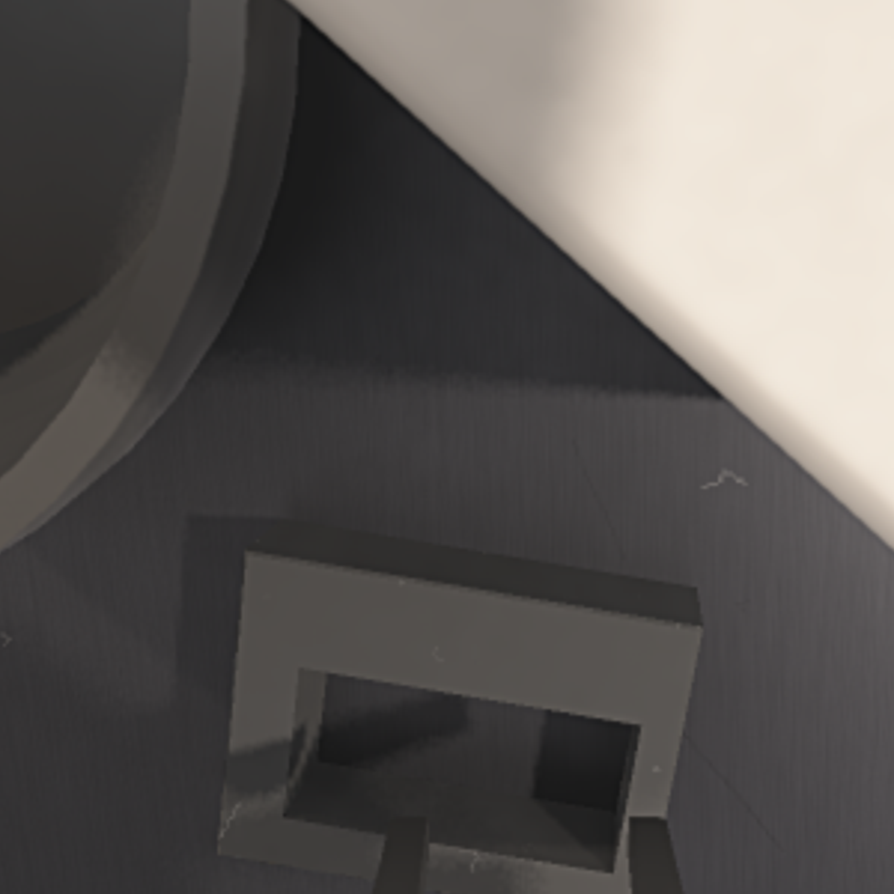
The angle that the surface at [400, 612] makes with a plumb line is 90 deg.
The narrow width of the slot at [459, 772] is 0.9 inches.
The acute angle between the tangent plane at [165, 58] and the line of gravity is 90 deg.
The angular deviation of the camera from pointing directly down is 14 deg.
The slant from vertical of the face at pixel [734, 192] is 90 deg.
